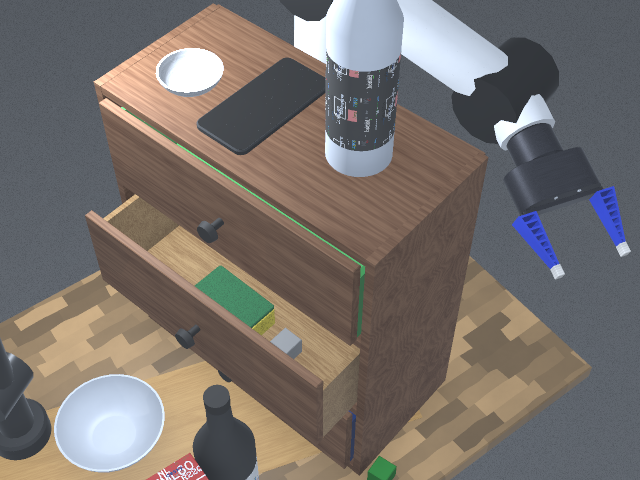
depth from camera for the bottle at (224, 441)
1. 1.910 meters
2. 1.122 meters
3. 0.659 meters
2.

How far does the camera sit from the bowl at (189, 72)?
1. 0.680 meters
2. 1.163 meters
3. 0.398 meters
2.

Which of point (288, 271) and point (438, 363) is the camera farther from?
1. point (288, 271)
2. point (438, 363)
2.

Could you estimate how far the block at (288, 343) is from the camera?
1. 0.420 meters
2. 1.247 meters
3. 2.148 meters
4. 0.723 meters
2.

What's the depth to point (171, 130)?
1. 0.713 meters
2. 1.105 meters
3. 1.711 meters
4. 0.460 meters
2.

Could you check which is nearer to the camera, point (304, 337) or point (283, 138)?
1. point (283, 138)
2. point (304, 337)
1.

